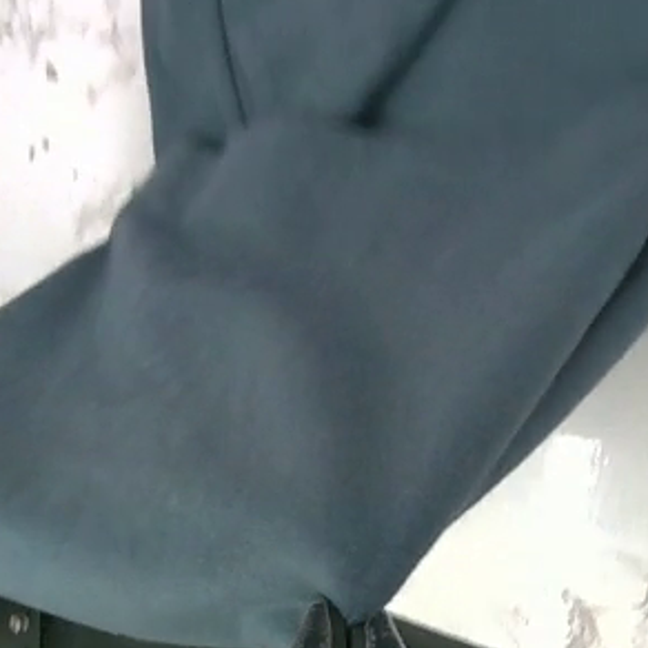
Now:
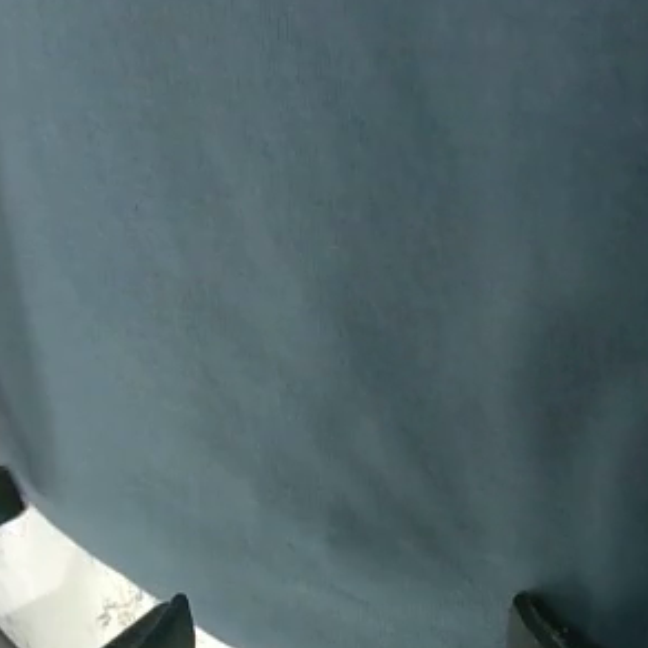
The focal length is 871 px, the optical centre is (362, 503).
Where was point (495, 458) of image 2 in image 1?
out of view
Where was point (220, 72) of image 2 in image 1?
out of view
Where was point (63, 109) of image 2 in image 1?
out of view
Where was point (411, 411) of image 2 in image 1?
out of view
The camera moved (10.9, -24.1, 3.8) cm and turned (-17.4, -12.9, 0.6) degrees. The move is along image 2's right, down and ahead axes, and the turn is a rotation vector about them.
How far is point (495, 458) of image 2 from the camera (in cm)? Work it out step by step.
Same point in image 1: out of view, so can't triangulate
Depth by eye ≈ 13.5 cm
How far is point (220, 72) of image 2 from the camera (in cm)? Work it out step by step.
Same point in image 1: out of view, so can't triangulate
Depth by eye ≈ 13.3 cm
